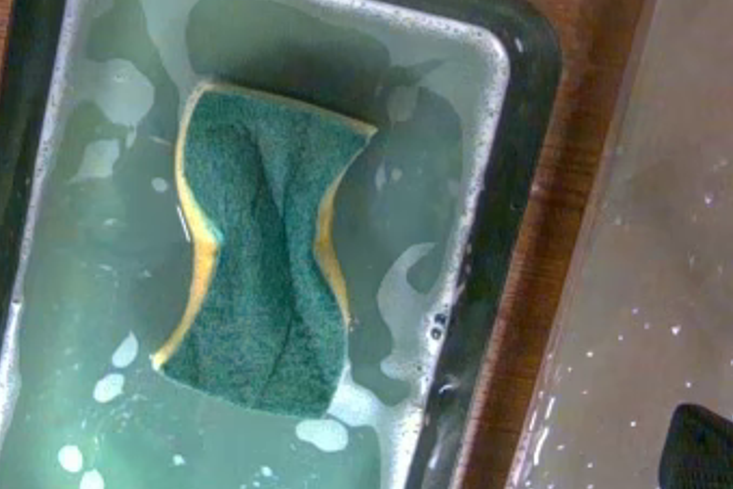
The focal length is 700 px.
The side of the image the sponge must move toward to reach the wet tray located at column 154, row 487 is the left.
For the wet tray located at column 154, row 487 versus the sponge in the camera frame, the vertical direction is down.
